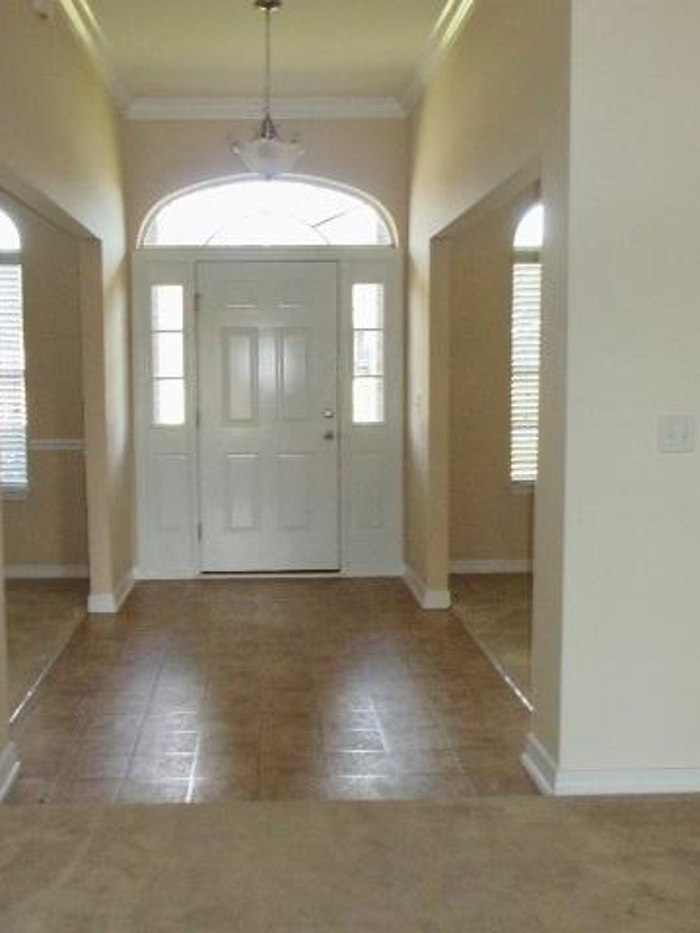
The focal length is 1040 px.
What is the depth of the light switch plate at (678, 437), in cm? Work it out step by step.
Endpoints: (676, 415), (676, 454)
True span ≈ 11.8 cm
Apparent span = 454 - 415 = 39 px
Distance from the camera = focal length * true span / apparent span = 1040 * 11.8 / 39 = 314.7 cm
